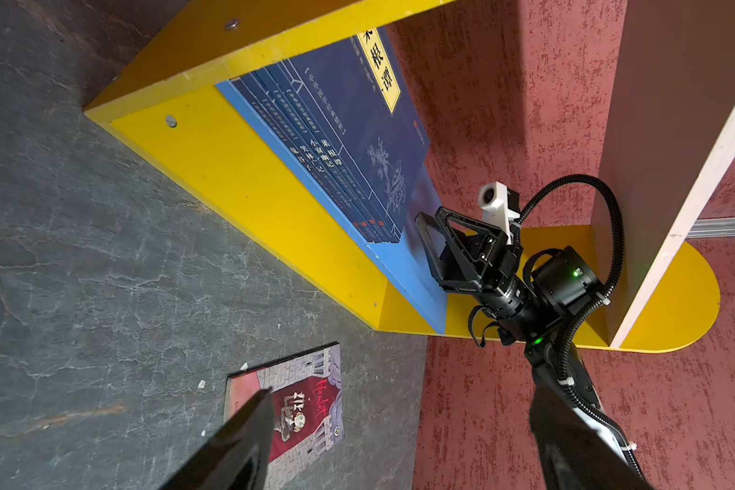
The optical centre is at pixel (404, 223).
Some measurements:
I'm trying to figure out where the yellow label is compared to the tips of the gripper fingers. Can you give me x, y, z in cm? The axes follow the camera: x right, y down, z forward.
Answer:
(-2.4, -19.0, 17.2)
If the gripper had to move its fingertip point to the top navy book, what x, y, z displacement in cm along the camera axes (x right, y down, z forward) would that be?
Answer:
(-4.0, -14.9, 14.1)
